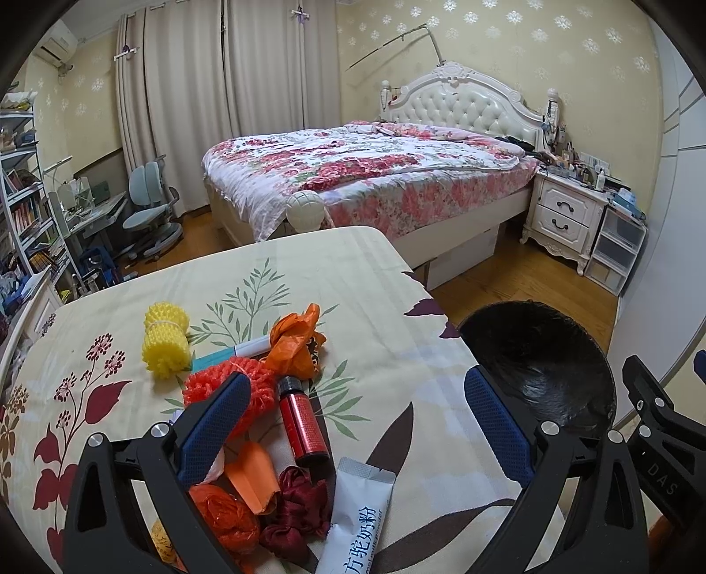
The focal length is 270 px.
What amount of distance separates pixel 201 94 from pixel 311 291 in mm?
2807

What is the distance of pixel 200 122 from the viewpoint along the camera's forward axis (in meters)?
1.912

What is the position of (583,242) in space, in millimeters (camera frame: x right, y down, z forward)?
(1445, -343, 1223)

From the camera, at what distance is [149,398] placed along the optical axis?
0.192 m

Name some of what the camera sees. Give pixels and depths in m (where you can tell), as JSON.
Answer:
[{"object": "marker pen", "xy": [252, 347], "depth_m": 0.231}, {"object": "white milk-powder sachet", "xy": [358, 521], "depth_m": 0.113}, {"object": "dark red fabric scrap", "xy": [300, 508], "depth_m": 0.120}, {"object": "yellow foam fruit net", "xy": [166, 340]}, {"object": "table", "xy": [397, 283], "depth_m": 0.320}, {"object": "orange foam net", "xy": [260, 393]}]

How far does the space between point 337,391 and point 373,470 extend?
0.075m

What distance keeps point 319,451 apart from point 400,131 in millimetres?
2012

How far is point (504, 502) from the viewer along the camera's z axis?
12.7cm

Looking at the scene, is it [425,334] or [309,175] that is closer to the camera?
[425,334]

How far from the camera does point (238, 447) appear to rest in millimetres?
163

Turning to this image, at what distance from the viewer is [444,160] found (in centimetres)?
94.1

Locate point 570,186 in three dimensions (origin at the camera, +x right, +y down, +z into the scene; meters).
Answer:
(1.301, -0.663, 1.143)

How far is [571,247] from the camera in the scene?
1.311 metres

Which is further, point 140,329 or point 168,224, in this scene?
point 168,224

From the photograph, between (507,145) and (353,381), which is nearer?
(353,381)

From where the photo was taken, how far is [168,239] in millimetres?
1842

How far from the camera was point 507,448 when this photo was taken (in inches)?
2.63

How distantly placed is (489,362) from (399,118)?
9.165 feet
